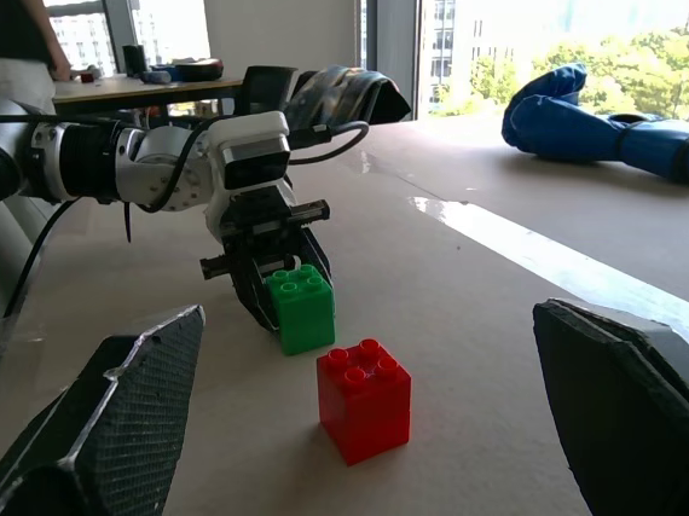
In the real scene, the surface at x=528, y=115 and the red cube located at x=364, y=396 are separated by 540 millimetres, point to point.
Between the surface at x=65, y=253 and the red cube located at x=364, y=396, the one that comes first in depth is the red cube located at x=364, y=396.
The surface at x=528, y=480 appears at a camera distance of 191 millimetres.
Of the surface at x=528, y=115 and the surface at x=397, y=481, the one with the larger depth is the surface at x=528, y=115.
Comparing the surface at x=307, y=102 with the surface at x=67, y=369, the object at greater depth is the surface at x=307, y=102.
Relative to the camera, the surface at x=416, y=394 sits at a depth of 239 millimetres.
The actual distance between the surface at x=416, y=394 and the surface at x=65, y=253 is close to 338 millimetres.
